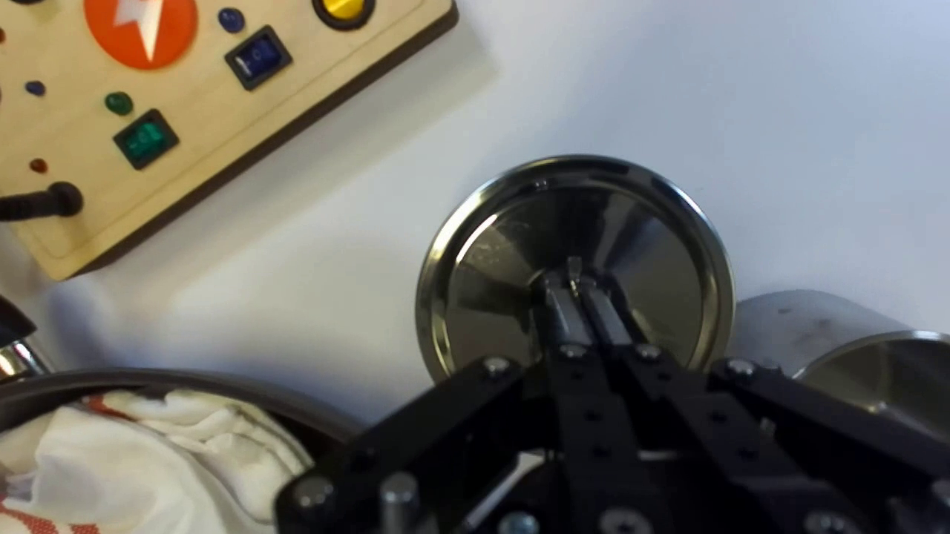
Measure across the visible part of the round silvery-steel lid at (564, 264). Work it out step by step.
Physical size ≈ 10.5 cm
Edge pixels: (421, 271), (727, 258)
Size in pixels = √((727 - 421)² + (271 - 258)²) = 306 px
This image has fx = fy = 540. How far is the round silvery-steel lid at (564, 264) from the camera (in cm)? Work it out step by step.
Depth = focal length × physical size / size in pixels = 540 × 10.5 / 306 = 18.5 cm
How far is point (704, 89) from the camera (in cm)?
22.5
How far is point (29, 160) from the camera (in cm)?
21.9
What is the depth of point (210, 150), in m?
0.215
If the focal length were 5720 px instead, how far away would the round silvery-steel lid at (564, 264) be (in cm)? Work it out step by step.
Depth = focal length × physical size / size in pixels = 5720 × 10.5 / 306 = 196.3 cm
